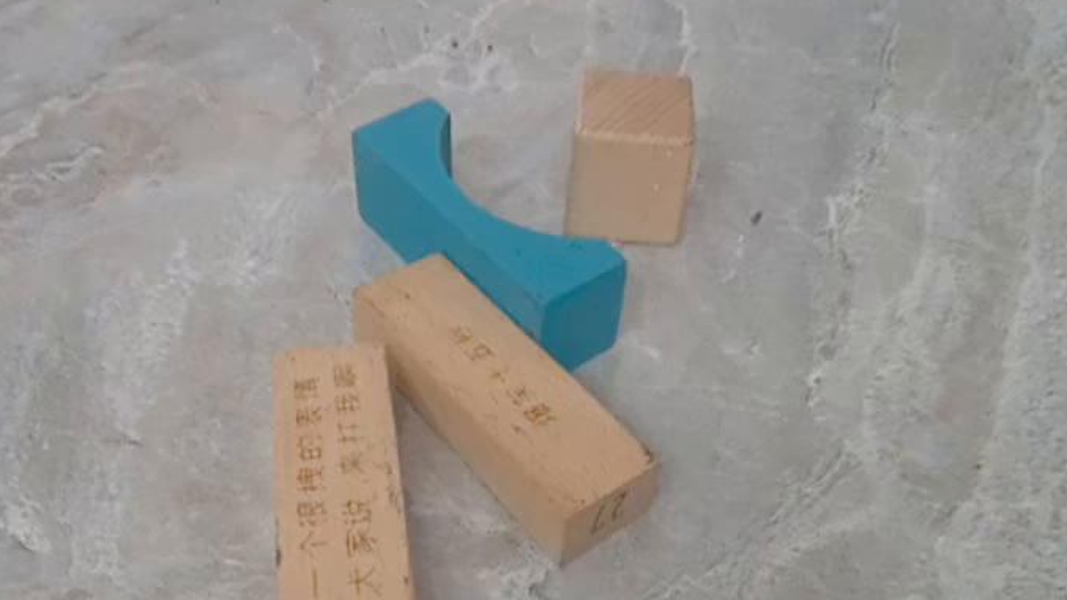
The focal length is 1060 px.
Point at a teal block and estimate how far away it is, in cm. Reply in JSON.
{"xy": [549, 277], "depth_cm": 23.7}
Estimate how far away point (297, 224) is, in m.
0.286
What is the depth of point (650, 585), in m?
0.211
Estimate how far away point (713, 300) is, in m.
0.268
